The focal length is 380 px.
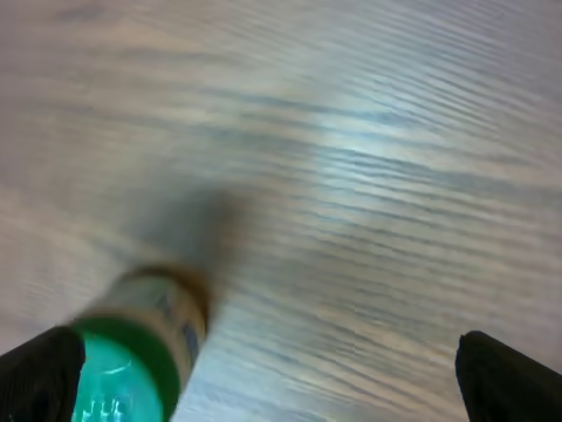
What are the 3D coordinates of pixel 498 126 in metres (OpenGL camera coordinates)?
(0.123, 0.048, -0.214)

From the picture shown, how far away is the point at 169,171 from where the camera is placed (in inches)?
8.68

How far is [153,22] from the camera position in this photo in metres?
0.210

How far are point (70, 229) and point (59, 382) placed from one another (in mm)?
165

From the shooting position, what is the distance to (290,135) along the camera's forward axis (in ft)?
0.711

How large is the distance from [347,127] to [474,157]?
2.95 inches

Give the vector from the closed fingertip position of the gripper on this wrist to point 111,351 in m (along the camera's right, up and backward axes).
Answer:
(-0.064, -0.020, -0.051)

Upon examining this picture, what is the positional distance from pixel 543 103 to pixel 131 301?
24.4cm

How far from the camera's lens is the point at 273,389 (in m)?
0.237

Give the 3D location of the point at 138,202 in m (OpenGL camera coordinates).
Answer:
(-0.084, 0.005, -0.223)

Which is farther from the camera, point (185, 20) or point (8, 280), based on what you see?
point (8, 280)

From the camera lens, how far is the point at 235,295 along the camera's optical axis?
22.9 cm

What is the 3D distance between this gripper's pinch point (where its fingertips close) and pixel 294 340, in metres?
0.145

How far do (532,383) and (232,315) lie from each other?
18.0 centimetres

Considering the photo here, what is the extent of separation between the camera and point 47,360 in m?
0.078

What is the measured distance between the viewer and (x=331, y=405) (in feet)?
0.780

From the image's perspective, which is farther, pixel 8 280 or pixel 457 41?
pixel 8 280

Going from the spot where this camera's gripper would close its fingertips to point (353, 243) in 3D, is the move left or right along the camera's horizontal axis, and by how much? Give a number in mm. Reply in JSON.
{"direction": "right", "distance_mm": 44}

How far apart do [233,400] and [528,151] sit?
0.755ft

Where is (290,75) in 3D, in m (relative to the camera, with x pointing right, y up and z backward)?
(0.006, 0.076, -0.212)

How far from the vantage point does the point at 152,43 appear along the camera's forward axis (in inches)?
8.32

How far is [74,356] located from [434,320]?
7.95 inches

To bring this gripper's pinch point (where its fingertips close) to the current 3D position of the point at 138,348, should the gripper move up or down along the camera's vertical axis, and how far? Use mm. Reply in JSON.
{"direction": "down", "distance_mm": 21}

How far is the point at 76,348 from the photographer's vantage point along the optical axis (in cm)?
9.1
